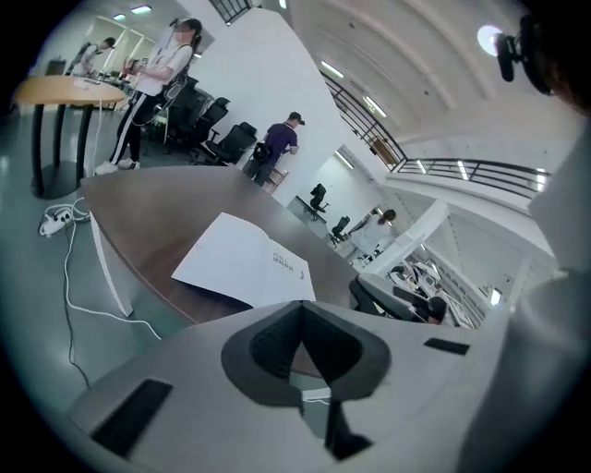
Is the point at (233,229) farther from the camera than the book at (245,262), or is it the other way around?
point at (233,229)
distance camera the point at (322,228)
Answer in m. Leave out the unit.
5.075
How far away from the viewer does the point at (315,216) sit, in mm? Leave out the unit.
5241
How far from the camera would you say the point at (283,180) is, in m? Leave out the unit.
2.587
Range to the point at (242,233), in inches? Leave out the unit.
14.1
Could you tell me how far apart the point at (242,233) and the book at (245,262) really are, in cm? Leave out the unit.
10.5
